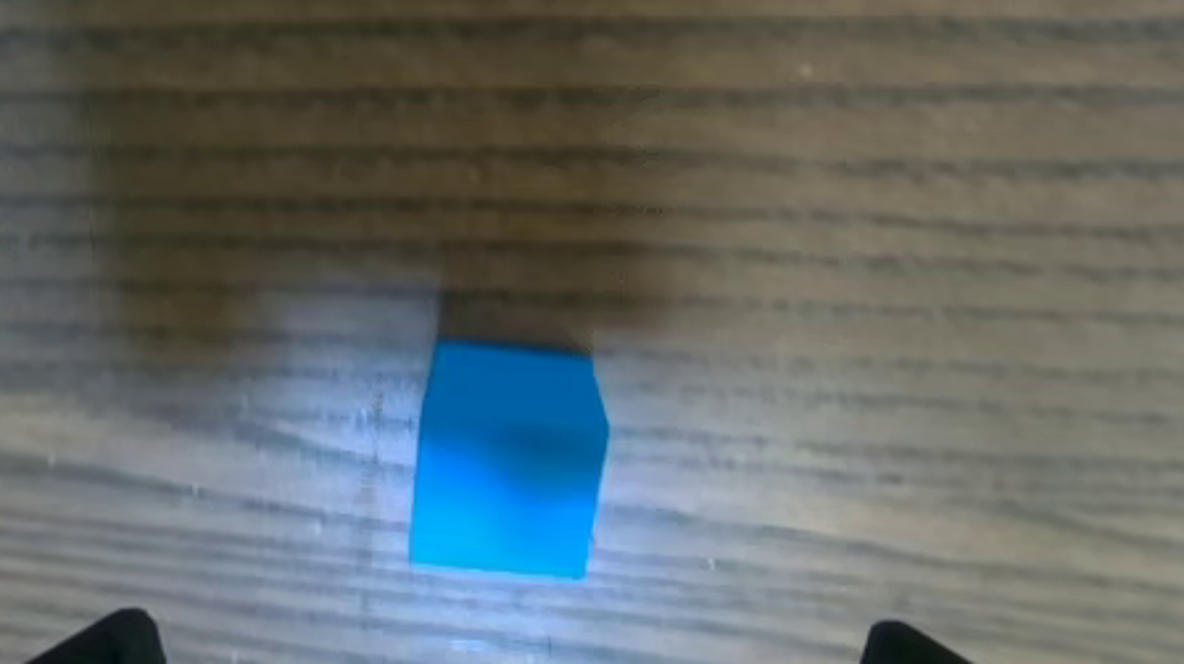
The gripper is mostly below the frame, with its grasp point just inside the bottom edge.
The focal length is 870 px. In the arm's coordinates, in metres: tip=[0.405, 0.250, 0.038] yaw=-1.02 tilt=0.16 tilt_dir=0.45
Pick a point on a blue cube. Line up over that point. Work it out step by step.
Blue cube: pixel (512, 451)
Where the gripper would land: (506, 545)
Error right in the image ≈ 0.000 m
Error up in the image ≈ 0.014 m
Image right, in the arm's axes = (cos(yaw), sin(yaw)) = (cos(-1.02), sin(-1.02)) = (0.523, -0.852)
Image up, in the arm's axes = (-sin(yaw), cos(yaw)) = (0.852, 0.523)
Move = error right * image right + error up * image up = 0.000 * (0.523, -0.852) + 0.014 * (0.852, 0.523) = (0.012, 0.007) m
Goal = tip + move = (0.405, 0.250) + (0.012, 0.007) = (0.417, 0.257) m
Length of the move = sqrt(0.012^2 + 0.007^2) = 0.014 m
Lined up already (within 0.02 m)? 0.014 < 0.02, so yes
